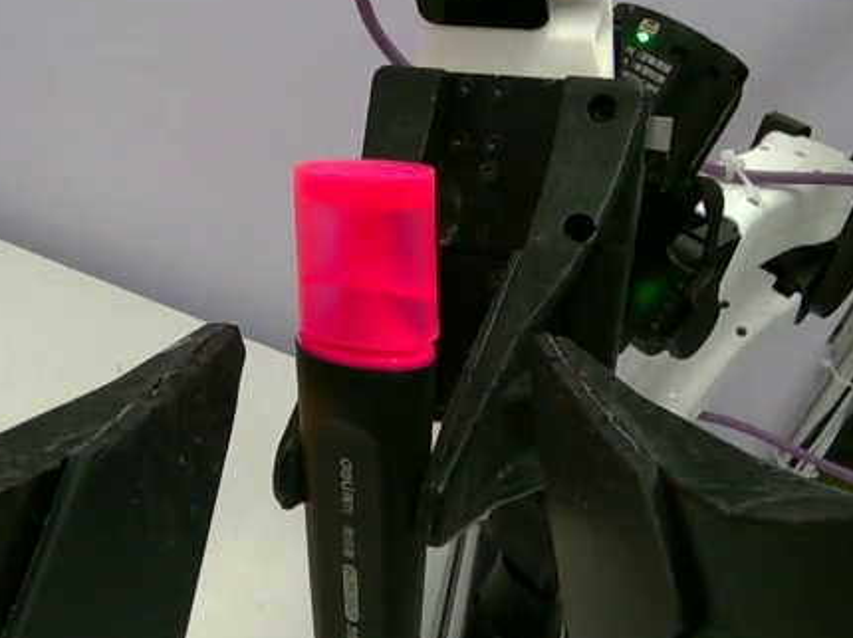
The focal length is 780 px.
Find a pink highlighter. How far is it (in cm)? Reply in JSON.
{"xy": [365, 211], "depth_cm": 13.1}
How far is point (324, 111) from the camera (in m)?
0.758
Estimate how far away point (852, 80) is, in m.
0.651
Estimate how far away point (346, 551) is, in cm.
15.3
